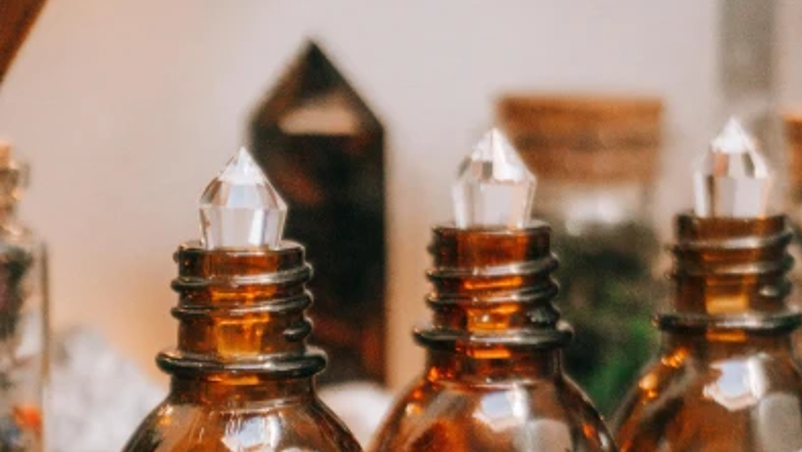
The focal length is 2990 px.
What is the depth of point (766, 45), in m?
0.568
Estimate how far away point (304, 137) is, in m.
0.498
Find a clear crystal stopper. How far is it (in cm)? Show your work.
Position in the image: (241, 208)
Endpoints: (241, 247), (243, 149)
Size in pixels = sqrt((243 - 241)^2 + (247 - 149)^2) = 98 px
True size: about 1.1 cm
Distance = focal length * true size / size in pixels = 2990 * 1.1 / 98 = 33.6 cm
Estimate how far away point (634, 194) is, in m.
0.513
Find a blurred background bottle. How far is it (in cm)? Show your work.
Position in the image: (599, 224)
Endpoints: (579, 94), (615, 408)
Size in pixels = sqrt((615 - 579)^2 + (408 - 94)^2) = 316 px
True size: about 5.4 cm
Distance = focal length * true size / size in pixels = 2990 * 5.4 / 316 = 51.1 cm
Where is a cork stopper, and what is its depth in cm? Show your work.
Position in the image: (585, 135)
Endpoints: (499, 123), (658, 145)
Size in pixels = sqrt((658 - 499)^2 + (145 - 123)^2) = 161 px
True size: about 2.7 cm
Distance = focal length * true size / size in pixels = 2990 * 2.7 / 161 = 50.1 cm
